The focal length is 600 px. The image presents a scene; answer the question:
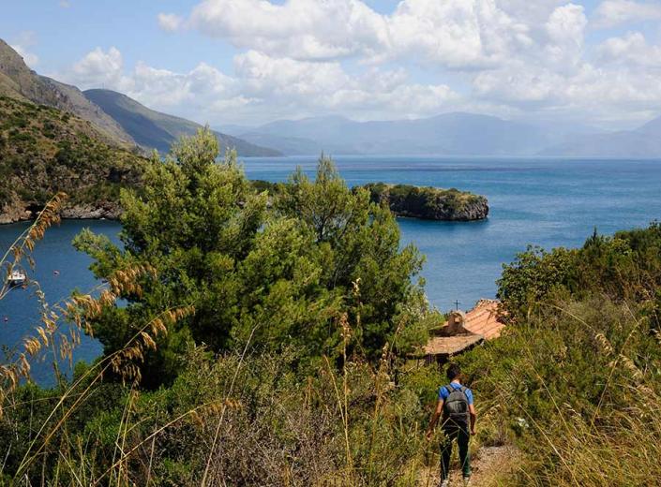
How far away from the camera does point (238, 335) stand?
15539 millimetres

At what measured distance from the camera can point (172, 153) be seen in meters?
19.7

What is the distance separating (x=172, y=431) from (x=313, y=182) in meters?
20.3

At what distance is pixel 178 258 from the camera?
56.4ft

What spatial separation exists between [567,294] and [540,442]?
17.4 m

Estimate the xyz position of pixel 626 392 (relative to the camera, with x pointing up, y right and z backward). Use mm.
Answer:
(-1380, 2735, -5523)

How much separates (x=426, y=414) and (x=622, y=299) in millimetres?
12894

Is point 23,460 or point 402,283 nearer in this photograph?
point 23,460

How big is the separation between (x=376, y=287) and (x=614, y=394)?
54.8 ft

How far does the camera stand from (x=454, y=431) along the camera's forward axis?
727cm

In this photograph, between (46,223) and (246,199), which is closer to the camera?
(46,223)

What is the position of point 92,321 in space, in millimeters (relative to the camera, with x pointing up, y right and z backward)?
(-2100, -6387, -16047)

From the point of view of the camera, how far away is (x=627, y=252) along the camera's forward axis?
2812 cm

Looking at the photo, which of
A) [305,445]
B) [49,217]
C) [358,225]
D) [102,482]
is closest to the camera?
[49,217]

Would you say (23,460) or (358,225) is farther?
(358,225)

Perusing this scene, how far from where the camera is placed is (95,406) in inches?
383

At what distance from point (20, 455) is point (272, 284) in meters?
12.0

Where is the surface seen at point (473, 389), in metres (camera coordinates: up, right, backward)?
(-3.61, 3.56, -14.84)

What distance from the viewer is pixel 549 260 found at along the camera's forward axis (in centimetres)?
2912

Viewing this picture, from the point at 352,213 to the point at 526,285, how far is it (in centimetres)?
971

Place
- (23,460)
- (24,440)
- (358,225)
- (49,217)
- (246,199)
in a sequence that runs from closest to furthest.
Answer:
(23,460) < (49,217) < (24,440) < (246,199) < (358,225)

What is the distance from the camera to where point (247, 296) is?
17.4 m

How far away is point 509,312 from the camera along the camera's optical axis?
27.3m
